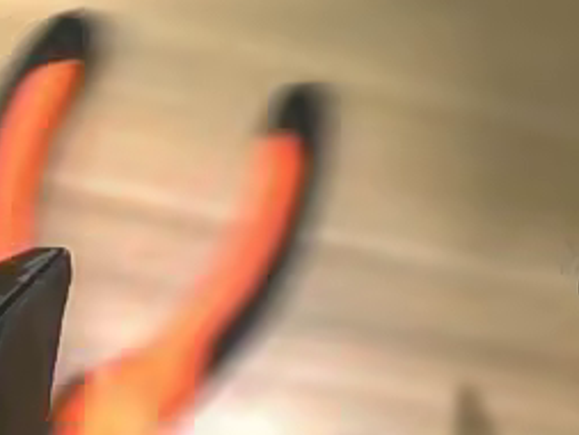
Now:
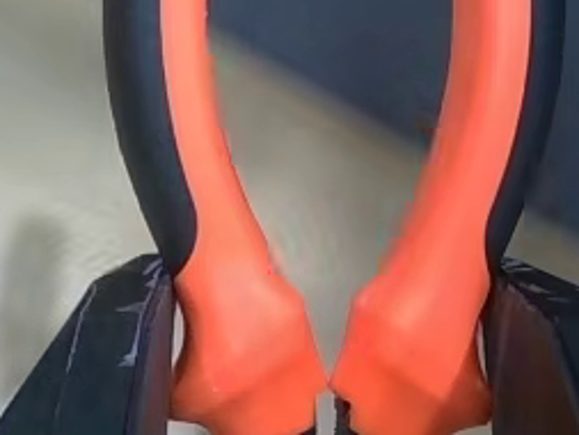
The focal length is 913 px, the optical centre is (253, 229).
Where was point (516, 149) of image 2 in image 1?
moved
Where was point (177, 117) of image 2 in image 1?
moved
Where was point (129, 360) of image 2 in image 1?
on the gripper
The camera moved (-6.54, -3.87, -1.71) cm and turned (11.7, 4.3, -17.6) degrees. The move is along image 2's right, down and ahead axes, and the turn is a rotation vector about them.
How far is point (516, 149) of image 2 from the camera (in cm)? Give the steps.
Match in image 1: it moved, so can't triangulate
Depth ≈ 11.8 cm
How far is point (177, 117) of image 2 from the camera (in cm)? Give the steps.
Match in image 1: it moved, so can't triangulate
Depth ≈ 11.6 cm
